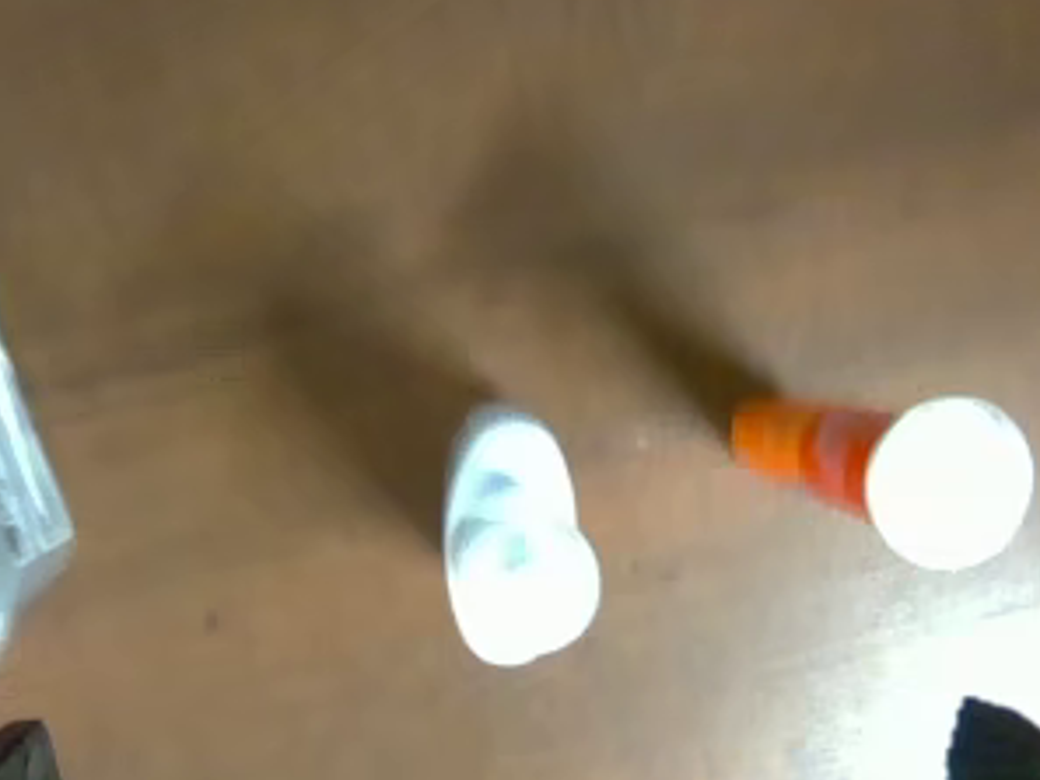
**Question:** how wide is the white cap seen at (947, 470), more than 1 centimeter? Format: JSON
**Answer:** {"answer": true}

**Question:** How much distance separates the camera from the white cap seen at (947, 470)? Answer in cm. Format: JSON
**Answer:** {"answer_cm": 24.1}

